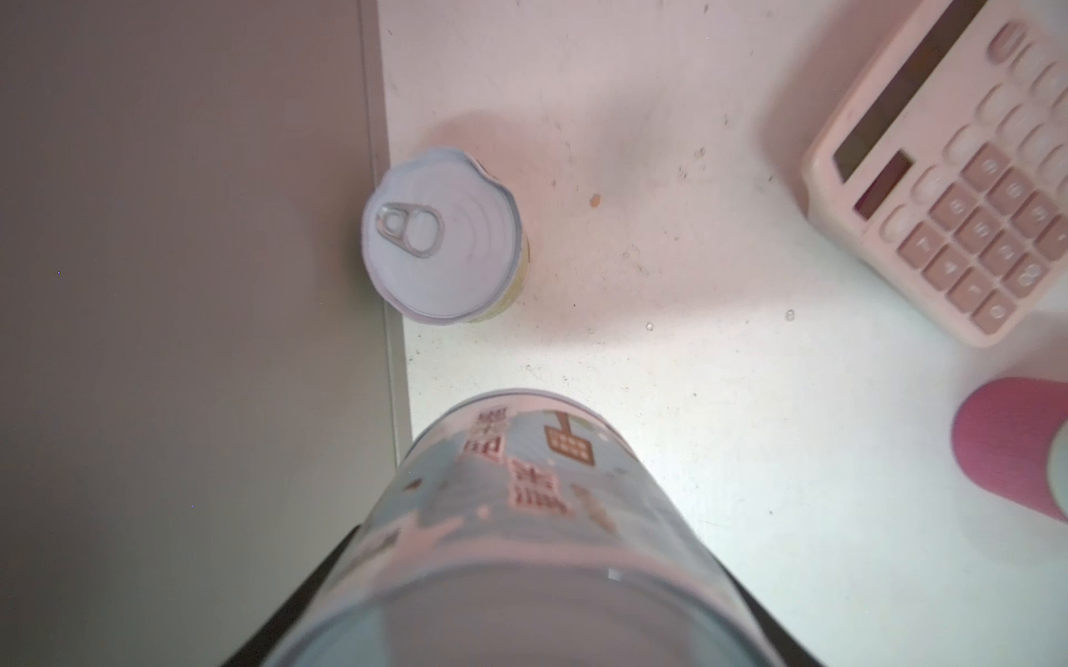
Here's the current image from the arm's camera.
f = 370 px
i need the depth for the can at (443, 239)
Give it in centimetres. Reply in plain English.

Measured from the camera, the can at (443, 239) is 17.3 cm away.

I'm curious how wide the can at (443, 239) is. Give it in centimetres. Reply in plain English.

A gripper closing on the can at (443, 239) needs an opening of about 7.5 cm.

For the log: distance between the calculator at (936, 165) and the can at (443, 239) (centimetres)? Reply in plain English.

The calculator at (936, 165) and the can at (443, 239) are 23.8 cm apart.

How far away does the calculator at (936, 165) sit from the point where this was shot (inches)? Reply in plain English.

In this image, the depth of the calculator at (936, 165) is roughly 7.1 in.

